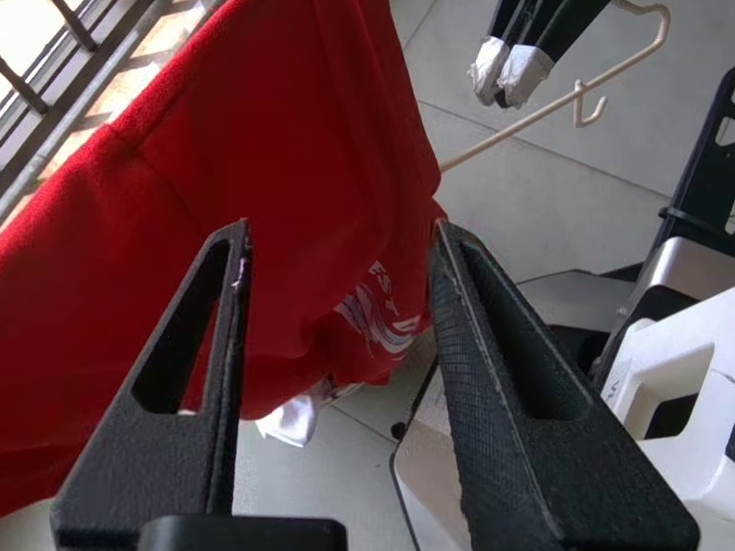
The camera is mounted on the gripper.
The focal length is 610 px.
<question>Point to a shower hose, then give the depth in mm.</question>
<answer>There isn't a shower hose in this view.</answer>
<question>what is distance of point [365, 465] to the camera</question>
<answer>Roughly 997 mm from the viewpoint.</answer>
<question>Estimate the camera's range to point [417, 488].</question>
<answer>It's about 742 mm away.</answer>
<question>Give the pixel coordinates of the shirt.</question>
<answer>[213, 153]</answer>
